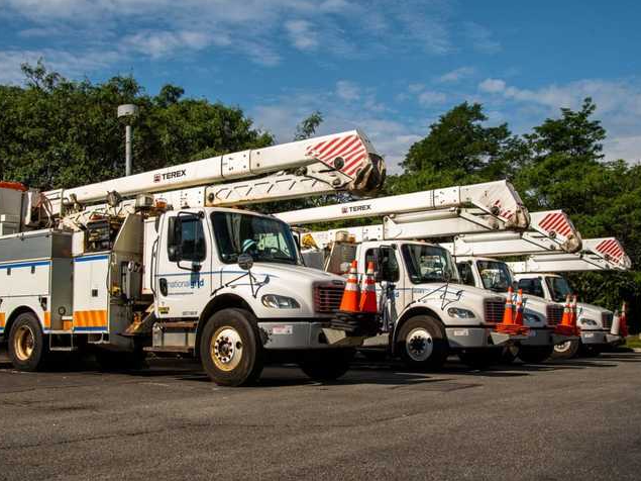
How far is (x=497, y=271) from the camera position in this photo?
1884 centimetres

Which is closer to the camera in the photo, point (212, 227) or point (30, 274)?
point (212, 227)

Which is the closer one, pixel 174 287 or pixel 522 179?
pixel 174 287

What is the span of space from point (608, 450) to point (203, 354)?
6.23 meters

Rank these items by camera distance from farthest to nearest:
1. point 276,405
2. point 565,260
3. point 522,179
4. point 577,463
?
1. point 522,179
2. point 565,260
3. point 276,405
4. point 577,463

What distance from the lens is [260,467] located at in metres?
5.47

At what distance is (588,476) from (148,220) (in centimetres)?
906

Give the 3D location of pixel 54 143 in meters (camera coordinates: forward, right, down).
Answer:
(26.84, -9.05, -3.27)

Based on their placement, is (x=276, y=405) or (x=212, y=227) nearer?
(x=276, y=405)

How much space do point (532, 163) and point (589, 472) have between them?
55158 millimetres

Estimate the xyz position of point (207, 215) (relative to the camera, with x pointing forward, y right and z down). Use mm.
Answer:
(11741, -1672, -366)

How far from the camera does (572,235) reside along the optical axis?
65.4 feet

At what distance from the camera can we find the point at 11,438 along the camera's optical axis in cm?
662

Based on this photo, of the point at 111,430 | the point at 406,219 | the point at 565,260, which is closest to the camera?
the point at 111,430

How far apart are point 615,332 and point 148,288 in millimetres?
14327

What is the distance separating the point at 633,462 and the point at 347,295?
18.1 feet

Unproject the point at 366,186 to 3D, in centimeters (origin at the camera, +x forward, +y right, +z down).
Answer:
(1211, 70, -82)

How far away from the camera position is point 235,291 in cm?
1101

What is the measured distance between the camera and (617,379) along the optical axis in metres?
12.9

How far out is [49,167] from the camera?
26.3 metres

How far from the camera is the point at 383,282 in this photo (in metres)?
15.4

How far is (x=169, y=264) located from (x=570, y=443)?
716 centimetres

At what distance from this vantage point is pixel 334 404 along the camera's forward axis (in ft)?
29.2
